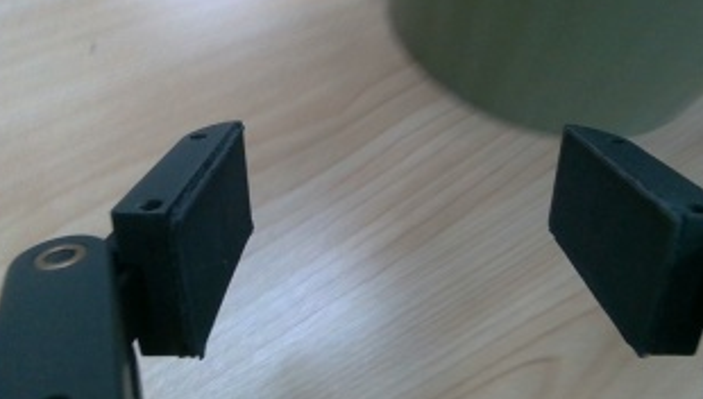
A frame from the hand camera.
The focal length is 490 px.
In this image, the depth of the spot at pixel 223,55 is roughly 8.6 inches.
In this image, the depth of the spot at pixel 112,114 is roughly 7.8 inches.
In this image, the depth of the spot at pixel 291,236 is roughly 6.9 inches.
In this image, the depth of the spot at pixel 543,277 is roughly 6.8 inches.
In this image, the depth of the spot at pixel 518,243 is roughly 7.0 inches.
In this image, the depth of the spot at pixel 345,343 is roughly 6.2 inches.
